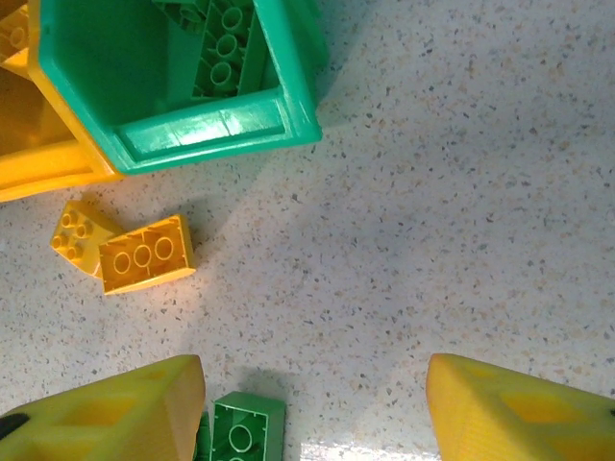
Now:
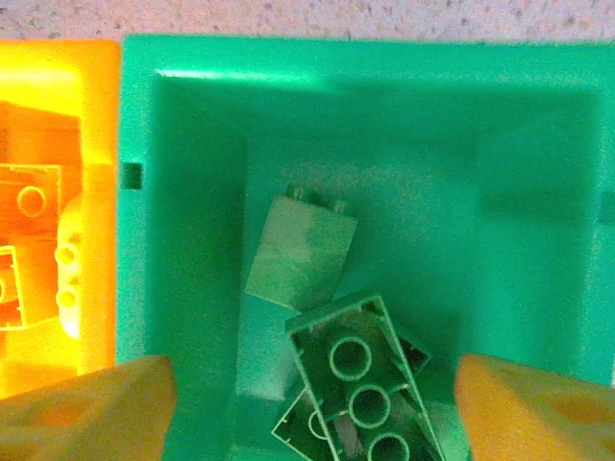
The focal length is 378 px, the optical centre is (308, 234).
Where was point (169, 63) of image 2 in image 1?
out of view
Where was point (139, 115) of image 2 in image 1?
out of view
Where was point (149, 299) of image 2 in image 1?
out of view
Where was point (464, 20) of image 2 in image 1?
out of view
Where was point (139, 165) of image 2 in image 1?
out of view
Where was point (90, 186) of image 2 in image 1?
out of view
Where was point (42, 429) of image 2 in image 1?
on the gripper
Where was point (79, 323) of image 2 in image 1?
out of view
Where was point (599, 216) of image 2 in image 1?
out of view
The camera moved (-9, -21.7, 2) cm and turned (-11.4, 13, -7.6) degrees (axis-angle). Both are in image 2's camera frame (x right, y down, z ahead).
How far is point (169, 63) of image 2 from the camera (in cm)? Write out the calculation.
Same point in image 1: out of view, so can't triangulate
Depth ~ 9.1 cm
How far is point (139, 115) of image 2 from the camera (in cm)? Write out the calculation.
Same point in image 1: out of view, so can't triangulate
Depth ~ 9.3 cm
